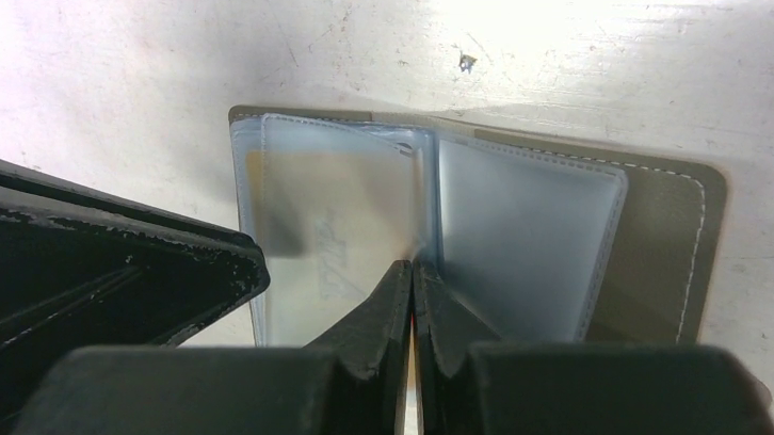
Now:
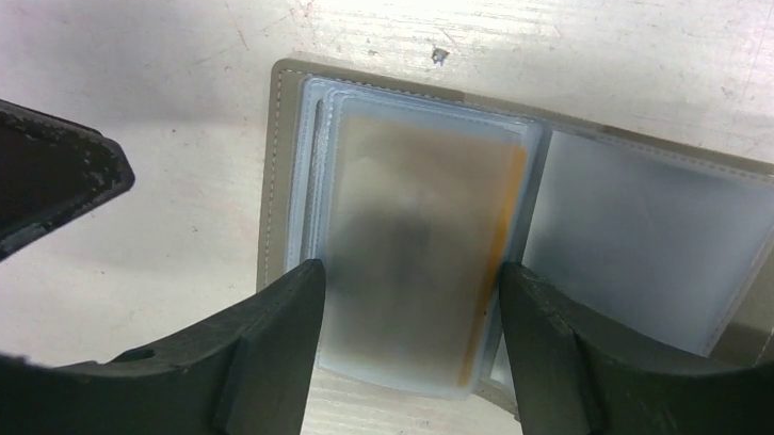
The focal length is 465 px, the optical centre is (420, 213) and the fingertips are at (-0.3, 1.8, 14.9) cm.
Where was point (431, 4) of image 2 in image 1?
[457, 8]
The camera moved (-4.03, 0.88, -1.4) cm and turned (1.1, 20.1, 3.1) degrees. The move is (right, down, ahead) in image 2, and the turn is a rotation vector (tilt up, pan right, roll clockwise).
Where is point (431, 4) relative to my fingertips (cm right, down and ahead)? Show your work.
Match in image 1: (457, 8)
Lens distortion: small
Corrected for the turn = (457, 8) rotated by (-1.1, -20.1, -3.1) degrees = (280, 14)
Parallax in x = 280 - 431 = -151 px
Pixels from centre = 280 - 420 = -140 px
Depth = (focal length * move right - pixels from centre * move ahead) / parallax = (465 * (-4.03) - (-140) * (-1.4)) / (-151) = (-1873.95 - 196) / (-151) = -2069.95 / (-151) = 13.7 cm
Right of the camera = (x - centre x) * depth / focal length = (431 - 420) * 13.7 / 465 = 0.3 cm
Down from the camera = (y - centre y) * depth / focal length = (4 - 213) * 13.7 / 465 = -6.2 cm
Offset = (right, down, depth) - fingertips = (0.3, -6.2, 13.7) - (-0.3, 1.8, 14.9) = (0.6, -8.0, -1.2) cm
Between the fingers? no
